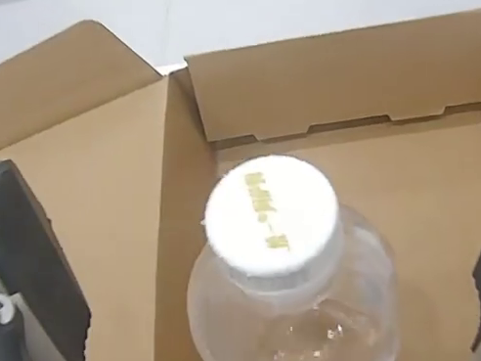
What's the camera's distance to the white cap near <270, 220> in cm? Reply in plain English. The white cap near <270, 220> sits 10.0cm from the camera.
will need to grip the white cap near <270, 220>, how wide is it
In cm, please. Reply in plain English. To grasp the white cap near <270, 220>, the gripper must open about 2.9cm.
